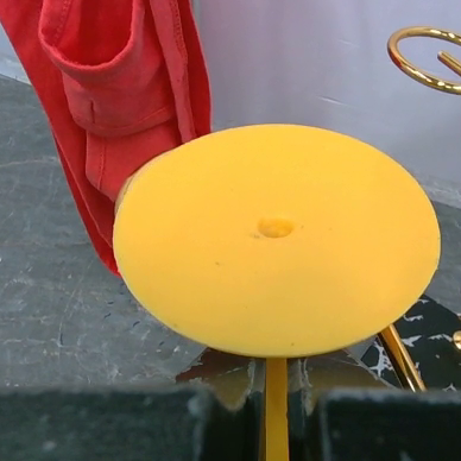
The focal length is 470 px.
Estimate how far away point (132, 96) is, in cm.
22.3
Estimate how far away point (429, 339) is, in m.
0.425
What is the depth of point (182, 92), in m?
0.257
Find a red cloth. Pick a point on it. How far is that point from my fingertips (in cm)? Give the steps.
Where the fingertips would meet: pixel (279, 301), depth ≈ 14.9 cm
Red cloth: pixel (103, 33), depth ≈ 20.3 cm
Forward = object depth - fingertip depth = 20.3 - 14.9 = 5.4 cm
Right of the fingertips ≈ -7.8 cm
Down from the fingertips ≈ -11.2 cm
Total distance = √(forward² + right² + down²) = √(5.4² + (-7.8)² + (-11.2)²) = 14.7 cm
